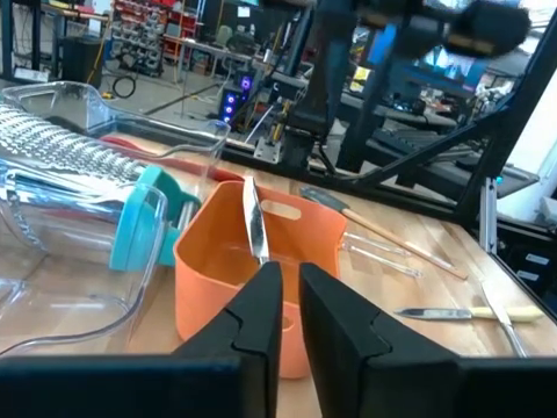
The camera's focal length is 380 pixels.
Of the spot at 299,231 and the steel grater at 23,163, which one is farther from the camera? the spot at 299,231
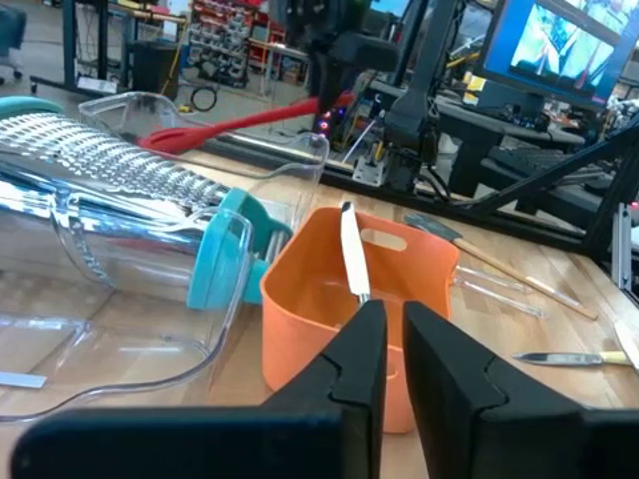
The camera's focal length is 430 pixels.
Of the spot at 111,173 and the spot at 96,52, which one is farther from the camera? the spot at 96,52
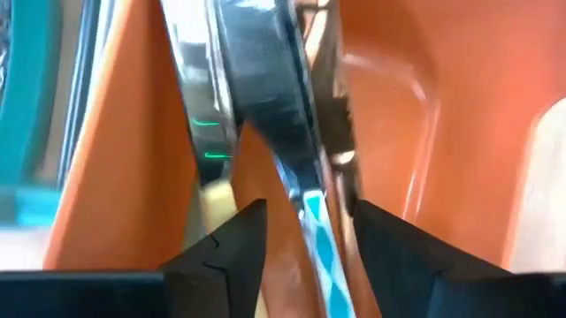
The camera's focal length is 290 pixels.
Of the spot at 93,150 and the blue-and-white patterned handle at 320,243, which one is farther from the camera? the blue-and-white patterned handle at 320,243
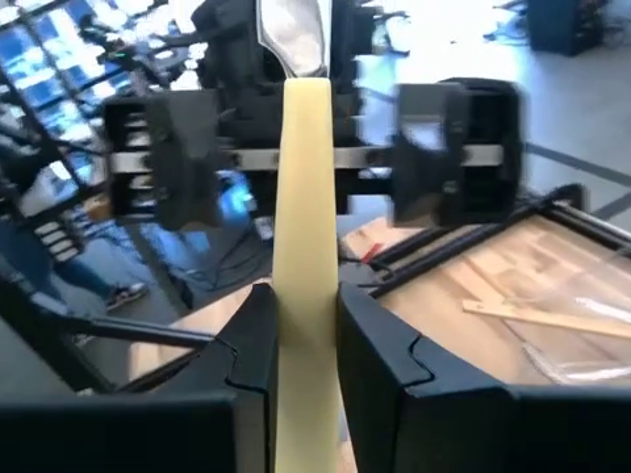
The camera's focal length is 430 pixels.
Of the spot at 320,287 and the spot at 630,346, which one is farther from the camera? the spot at 630,346
